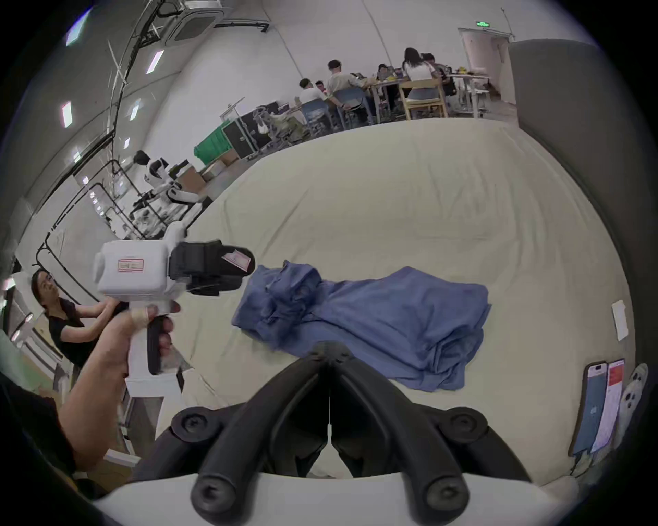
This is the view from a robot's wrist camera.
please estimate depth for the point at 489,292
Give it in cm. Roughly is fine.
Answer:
24 centimetres.
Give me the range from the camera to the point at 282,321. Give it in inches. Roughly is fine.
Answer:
12 inches.
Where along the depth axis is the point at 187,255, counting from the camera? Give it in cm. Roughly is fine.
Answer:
19 centimetres.
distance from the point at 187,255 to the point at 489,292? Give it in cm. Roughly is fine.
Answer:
43 centimetres.
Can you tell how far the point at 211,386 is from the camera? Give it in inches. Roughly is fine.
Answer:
12 inches.
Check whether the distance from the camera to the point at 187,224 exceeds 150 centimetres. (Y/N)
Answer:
Y.
